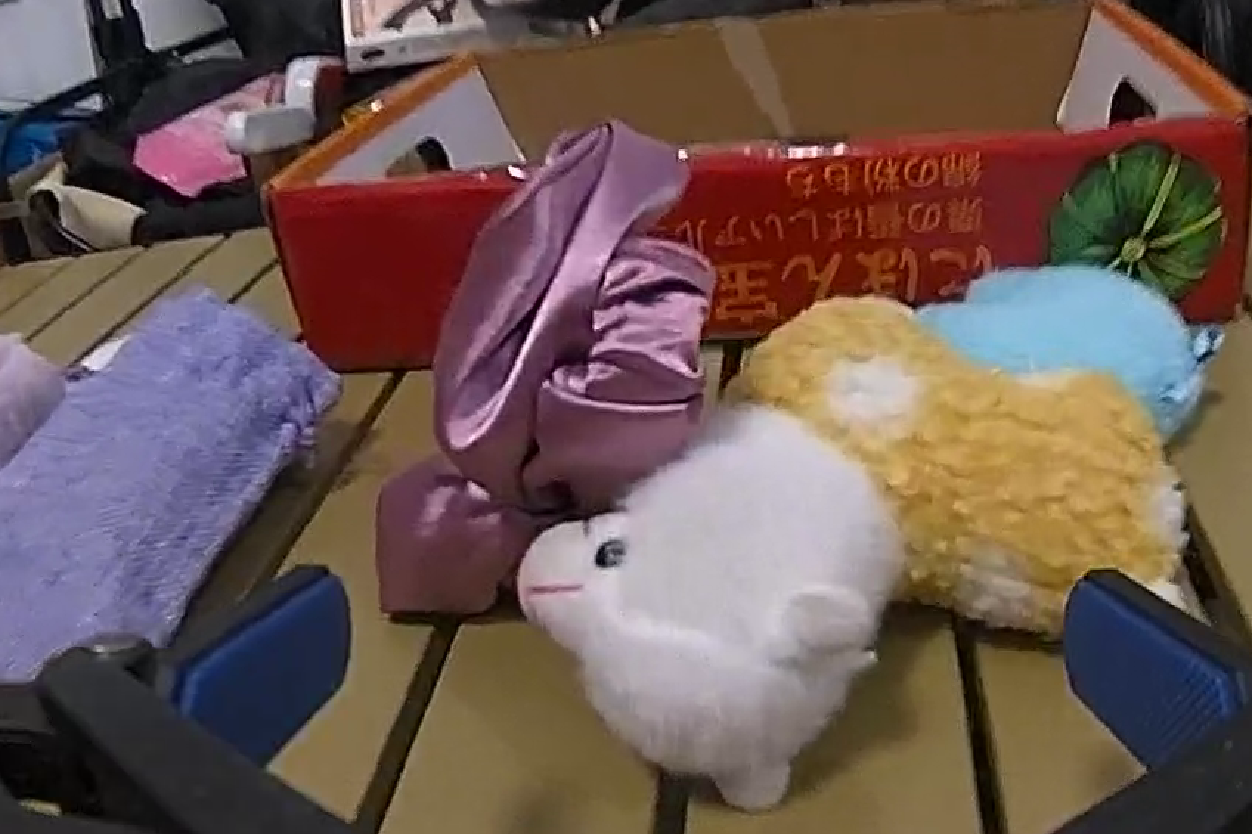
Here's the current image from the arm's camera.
After a pan to centre the open red cardboard box seen at (857, 214) that stops halfway, on which side of centre does the open red cardboard box seen at (857, 214) remain, right or left?
Right
A hand reaching in from which edge of the photo is more likely to knock the open red cardboard box seen at (857, 214), left or right?
Right
